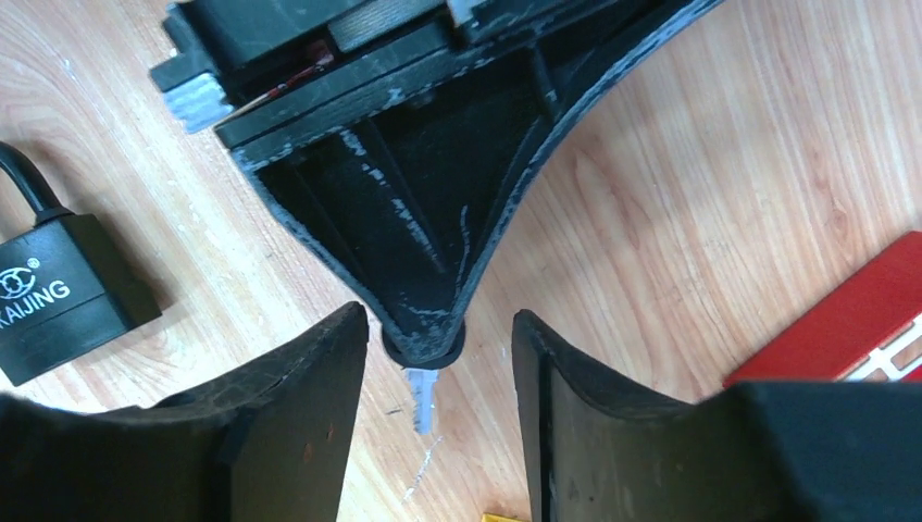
If the image is rotated 180 degrees, which side of the black padlock located at column 75, row 298 does the silver key located at column 421, row 377 end up on: left or right? Answer: left
Compared with the silver key located at column 421, row 377, which side edge of the frame is the black padlock located at column 75, row 298 closer to, right or left? Answer: left
